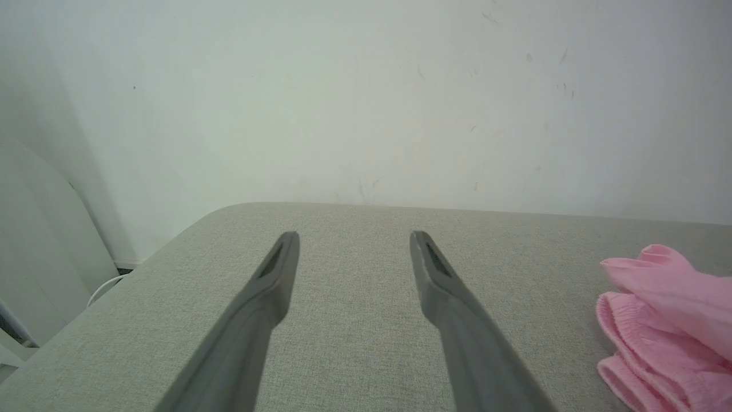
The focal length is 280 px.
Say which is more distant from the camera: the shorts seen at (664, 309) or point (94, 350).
point (94, 350)
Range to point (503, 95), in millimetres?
554
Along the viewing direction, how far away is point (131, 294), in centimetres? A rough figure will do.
33
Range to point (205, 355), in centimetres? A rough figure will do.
6
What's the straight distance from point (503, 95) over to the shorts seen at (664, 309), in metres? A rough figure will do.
0.48
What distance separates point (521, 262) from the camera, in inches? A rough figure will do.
13
